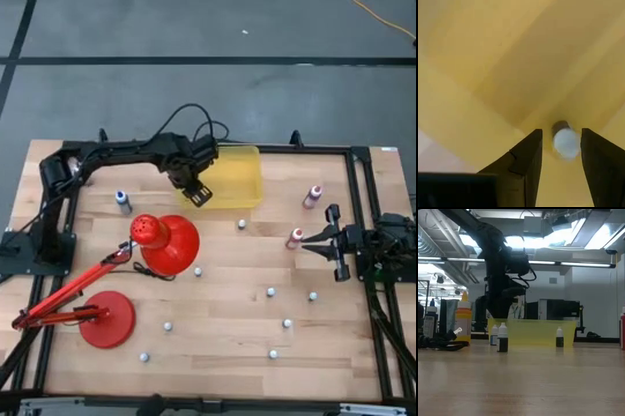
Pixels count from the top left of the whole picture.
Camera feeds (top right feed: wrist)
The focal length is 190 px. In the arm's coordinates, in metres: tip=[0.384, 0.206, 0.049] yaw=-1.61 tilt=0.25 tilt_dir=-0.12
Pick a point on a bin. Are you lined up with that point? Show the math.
Bin: pixel (498, 57)
Where the gripper would land: (550, 120)
Offset right in the image ~ -0.044 m
Offset up in the image ~ 0.053 m
Image right, in the arm's axes = (cos(yaw), sin(yaw)) = (cos(-1.61), sin(-1.61)) = (-0.039, -0.999)
Image up, in the arm's axes = (-sin(yaw), cos(yaw)) = (0.999, -0.039)
Move = offset right * image right + offset up * image up = -0.044 * (-0.039, -0.999) + 0.053 * (0.999, -0.039) = (0.055, 0.042) m
Goal = tip + move = (0.384, 0.206) + (0.055, 0.042) = (0.439, 0.248) m
Distance to move = sqrt(0.055**2 + 0.042**2) = 0.069 m
Lined up (within 0.02 m)? 0.069 >= 0.02, so no
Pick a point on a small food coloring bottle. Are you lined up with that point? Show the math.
Small food coloring bottle: pixel (565, 139)
Where the gripper would land: (550, 120)
Offset right in the image ~ 0.006 m
Offset up in the image ~ -0.006 m
Image right, in the arm's axes = (cos(yaw), sin(yaw)) = (cos(-1.61), sin(-1.61)) = (-0.039, -0.999)
Image up, in the arm's axes = (-sin(yaw), cos(yaw)) = (0.999, -0.039)
Move = offset right * image right + offset up * image up = 0.006 * (-0.039, -0.999) + (-0.006) * (0.999, -0.039) = (-0.006, -0.006) m
Goal = tip + move = (0.384, 0.206) + (-0.006, -0.006) = (0.378, 0.200) m
Distance to move = sqrt((-0.006)**2 + (-0.006)**2) = 0.008 m
Lined up (within 0.02 m)? 0.008 < 0.02, so yes
